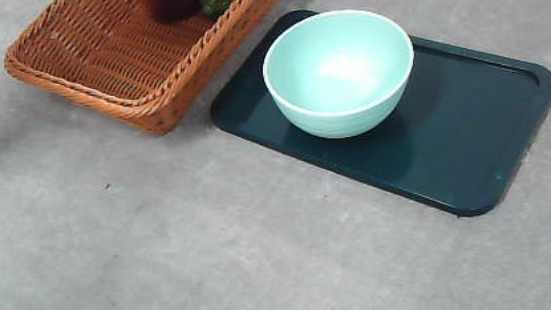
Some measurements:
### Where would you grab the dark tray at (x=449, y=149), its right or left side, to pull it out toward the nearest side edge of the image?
right

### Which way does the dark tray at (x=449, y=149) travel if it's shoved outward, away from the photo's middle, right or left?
right

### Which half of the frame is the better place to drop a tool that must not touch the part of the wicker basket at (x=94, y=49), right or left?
right

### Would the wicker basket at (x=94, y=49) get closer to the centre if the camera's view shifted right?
no

